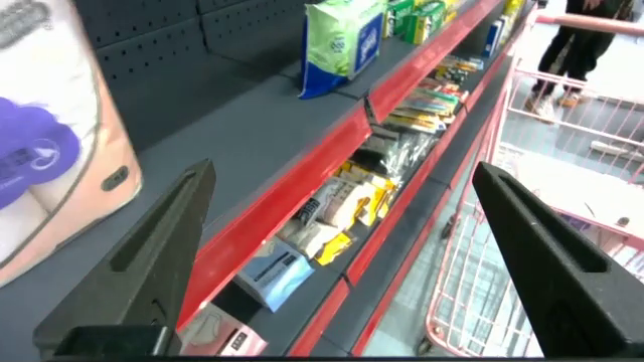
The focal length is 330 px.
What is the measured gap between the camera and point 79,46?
22.5 cm

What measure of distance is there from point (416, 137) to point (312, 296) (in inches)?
22.36

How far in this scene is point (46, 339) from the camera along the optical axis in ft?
0.207

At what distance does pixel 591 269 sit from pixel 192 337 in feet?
2.120

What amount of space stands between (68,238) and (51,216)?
2.6 centimetres

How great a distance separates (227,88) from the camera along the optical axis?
18.07 inches

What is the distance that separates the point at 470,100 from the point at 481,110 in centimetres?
61.1

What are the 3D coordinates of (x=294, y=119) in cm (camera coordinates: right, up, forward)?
(-3.0, 8.2, 39.6)

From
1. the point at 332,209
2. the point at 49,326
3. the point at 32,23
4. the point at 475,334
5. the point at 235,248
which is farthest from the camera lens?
the point at 475,334

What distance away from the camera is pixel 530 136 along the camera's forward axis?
80.20 inches

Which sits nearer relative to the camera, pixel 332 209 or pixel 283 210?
pixel 283 210

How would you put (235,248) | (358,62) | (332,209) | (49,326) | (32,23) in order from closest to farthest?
(49,326) → (32,23) → (235,248) → (358,62) → (332,209)

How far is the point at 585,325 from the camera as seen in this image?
0.244 ft

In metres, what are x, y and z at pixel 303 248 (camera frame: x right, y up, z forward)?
(-0.035, -0.135, 0.723)

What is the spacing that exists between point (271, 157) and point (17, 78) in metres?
0.197

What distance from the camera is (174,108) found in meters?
0.423

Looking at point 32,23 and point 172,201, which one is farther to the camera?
point 32,23

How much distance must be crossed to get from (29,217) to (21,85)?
0.096 m

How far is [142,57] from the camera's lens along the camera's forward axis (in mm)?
493

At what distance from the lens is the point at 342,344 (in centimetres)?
98.4

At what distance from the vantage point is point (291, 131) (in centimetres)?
37.7

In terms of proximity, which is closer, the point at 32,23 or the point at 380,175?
the point at 32,23

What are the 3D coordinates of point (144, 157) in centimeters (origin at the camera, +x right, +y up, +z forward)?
(-18.5, 3.2, 34.9)
